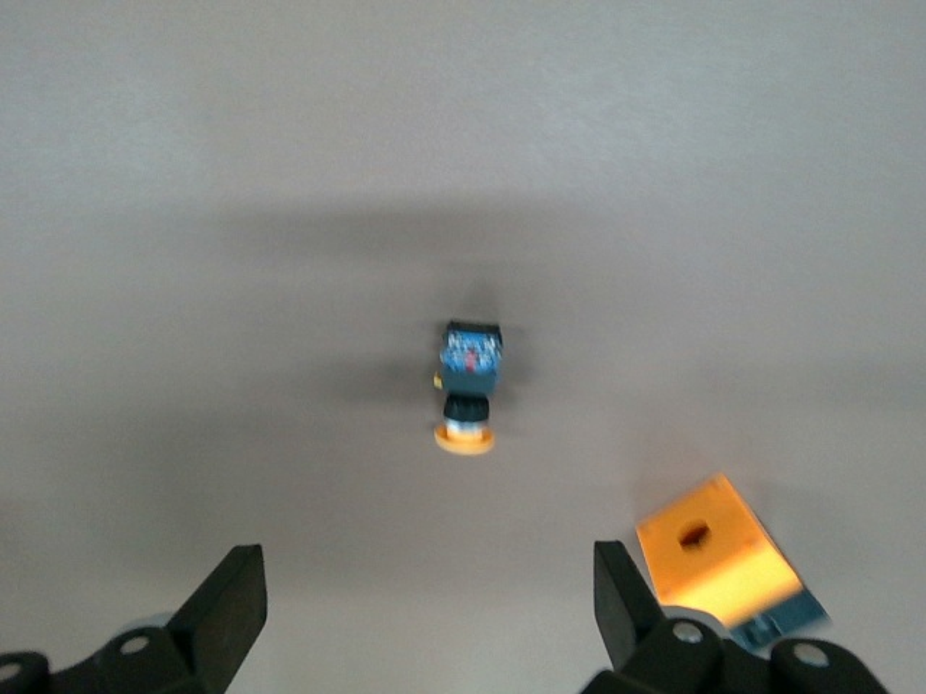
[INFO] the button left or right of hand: right
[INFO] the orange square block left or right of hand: right
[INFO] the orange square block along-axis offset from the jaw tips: 153 millimeters
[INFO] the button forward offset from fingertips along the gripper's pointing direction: 181 millimeters
